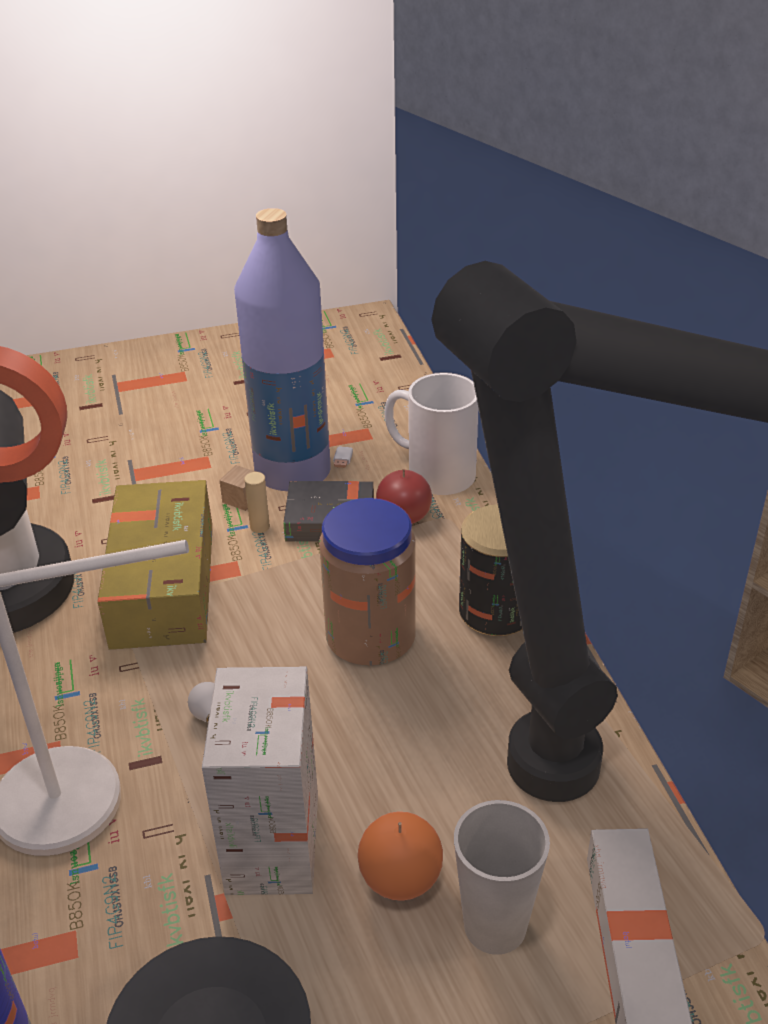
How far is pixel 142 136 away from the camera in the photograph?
1422 millimetres

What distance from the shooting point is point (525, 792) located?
98.3 centimetres

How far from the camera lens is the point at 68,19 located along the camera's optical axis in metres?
1.321

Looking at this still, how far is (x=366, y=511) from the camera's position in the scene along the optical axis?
1.060m

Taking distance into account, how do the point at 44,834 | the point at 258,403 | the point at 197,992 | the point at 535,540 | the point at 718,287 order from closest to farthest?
the point at 535,540, the point at 197,992, the point at 44,834, the point at 258,403, the point at 718,287

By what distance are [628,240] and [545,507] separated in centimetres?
328.7

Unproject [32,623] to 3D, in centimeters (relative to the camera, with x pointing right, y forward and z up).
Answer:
(-34.4, 114.9, -10.9)

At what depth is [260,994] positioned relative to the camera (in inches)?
33.24

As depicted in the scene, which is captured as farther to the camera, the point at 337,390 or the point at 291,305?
the point at 337,390

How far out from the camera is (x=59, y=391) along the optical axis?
0.860 m

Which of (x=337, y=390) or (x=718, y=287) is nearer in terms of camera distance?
(x=337, y=390)

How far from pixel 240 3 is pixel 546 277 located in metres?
2.412

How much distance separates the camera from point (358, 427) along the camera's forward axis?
141.1 centimetres

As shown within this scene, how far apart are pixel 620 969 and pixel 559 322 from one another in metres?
0.457

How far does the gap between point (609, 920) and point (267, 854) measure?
0.840ft

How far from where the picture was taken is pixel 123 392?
148.0 cm

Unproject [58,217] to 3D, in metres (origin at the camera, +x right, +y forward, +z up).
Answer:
(-0.404, 1.455, 0.365)

